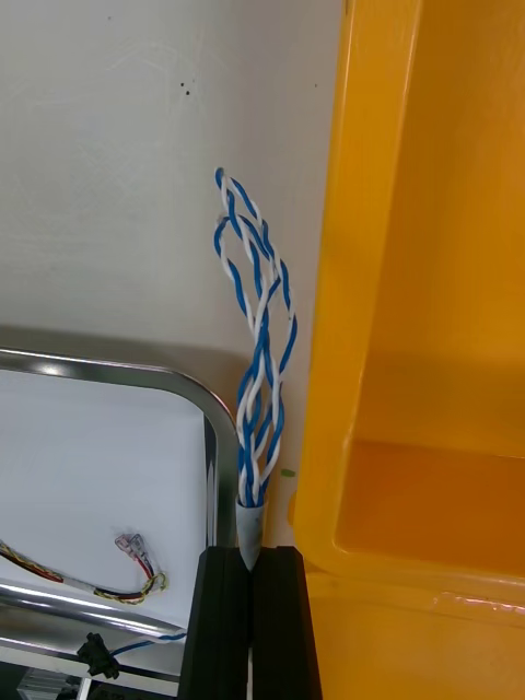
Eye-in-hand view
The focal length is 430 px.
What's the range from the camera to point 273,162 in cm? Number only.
17.1
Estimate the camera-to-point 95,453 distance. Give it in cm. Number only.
25.1
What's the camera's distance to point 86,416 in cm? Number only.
23.9
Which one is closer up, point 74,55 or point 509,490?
point 74,55
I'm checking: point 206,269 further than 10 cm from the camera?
yes
